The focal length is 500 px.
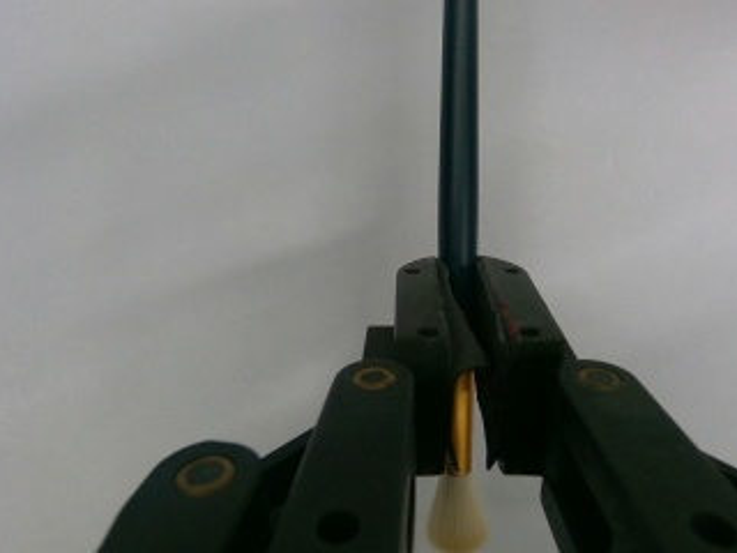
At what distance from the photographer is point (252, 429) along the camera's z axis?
143 mm

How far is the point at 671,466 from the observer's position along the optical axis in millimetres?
49

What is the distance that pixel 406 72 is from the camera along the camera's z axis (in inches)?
5.31

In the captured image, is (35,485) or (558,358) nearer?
(558,358)

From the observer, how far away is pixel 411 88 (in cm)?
13.5

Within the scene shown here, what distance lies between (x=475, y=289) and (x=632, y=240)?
0.070 m

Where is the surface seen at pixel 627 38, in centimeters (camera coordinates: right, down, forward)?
(7.1, -6.5, 13.0)

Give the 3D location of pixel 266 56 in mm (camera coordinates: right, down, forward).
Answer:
(-27, -60, 137)

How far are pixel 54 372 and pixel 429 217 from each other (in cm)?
11.3

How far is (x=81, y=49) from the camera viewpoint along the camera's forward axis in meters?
0.140

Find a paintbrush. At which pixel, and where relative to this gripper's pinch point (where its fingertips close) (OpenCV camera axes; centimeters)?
(457, 139), offset (-0.3, -3.1, -2.2)

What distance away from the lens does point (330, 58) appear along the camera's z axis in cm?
13.6

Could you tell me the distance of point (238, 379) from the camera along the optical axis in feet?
0.467

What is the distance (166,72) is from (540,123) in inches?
4.04

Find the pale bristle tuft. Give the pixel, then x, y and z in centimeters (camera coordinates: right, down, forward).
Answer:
[457,517], at (1.6, 4.2, 8.6)

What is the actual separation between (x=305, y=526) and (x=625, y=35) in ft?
0.470

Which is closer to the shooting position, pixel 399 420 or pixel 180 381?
pixel 399 420

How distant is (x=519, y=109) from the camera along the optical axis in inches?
5.25

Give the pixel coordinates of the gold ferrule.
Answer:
(464, 422)
